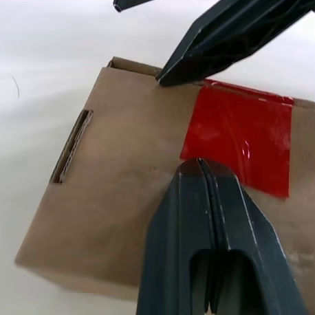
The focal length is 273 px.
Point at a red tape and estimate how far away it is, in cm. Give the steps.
Pixel: (244, 133)
Edges: (190, 121), (289, 149)
Apparent size = sqrt((289 - 190)^2 + (149 - 121)^2) = 103 px
True size: about 4.2 cm
Depth = focal length * true size / apparent size = 273 * 4.2 / 103 = 11.1 cm
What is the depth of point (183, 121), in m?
0.112
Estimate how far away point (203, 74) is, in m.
0.118
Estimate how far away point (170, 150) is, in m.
0.105
